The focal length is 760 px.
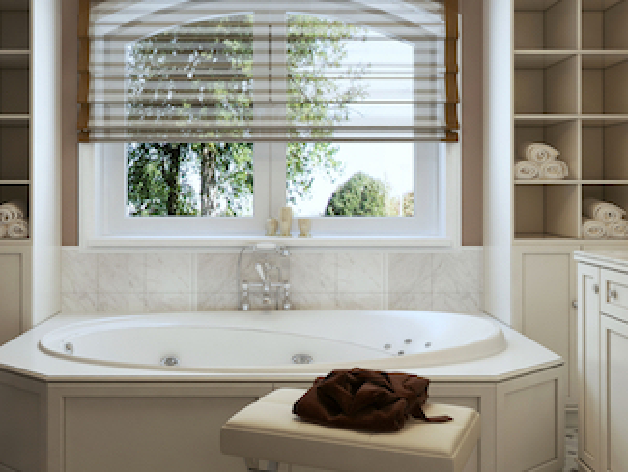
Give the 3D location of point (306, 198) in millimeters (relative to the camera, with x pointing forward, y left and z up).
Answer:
(4066, 45, 205)

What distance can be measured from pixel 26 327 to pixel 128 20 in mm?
1624

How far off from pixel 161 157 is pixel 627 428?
2.54m

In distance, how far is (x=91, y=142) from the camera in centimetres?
387

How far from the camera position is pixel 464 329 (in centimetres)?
349

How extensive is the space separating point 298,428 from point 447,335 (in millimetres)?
1522

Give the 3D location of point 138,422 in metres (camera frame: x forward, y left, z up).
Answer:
(2.70, 0.62, -0.65)

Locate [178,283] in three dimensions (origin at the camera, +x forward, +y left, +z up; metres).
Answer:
(3.90, 0.70, -0.24)

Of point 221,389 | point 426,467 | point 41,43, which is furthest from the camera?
point 41,43

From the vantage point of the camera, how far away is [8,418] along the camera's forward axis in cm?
280

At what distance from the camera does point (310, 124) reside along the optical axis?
12.9 feet

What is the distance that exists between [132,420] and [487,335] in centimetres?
145

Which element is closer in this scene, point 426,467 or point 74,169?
point 426,467

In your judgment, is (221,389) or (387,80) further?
(387,80)

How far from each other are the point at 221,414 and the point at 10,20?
2.41 metres

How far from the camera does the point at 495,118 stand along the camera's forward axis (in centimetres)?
378

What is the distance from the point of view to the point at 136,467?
2707 millimetres

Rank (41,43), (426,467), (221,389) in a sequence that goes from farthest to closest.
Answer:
(41,43) > (221,389) > (426,467)

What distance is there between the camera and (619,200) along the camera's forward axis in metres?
3.87

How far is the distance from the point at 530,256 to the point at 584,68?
1.05 metres

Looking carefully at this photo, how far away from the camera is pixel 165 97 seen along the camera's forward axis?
387 centimetres

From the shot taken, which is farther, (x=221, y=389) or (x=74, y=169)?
(x=74, y=169)

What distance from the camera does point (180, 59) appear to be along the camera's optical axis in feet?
12.7
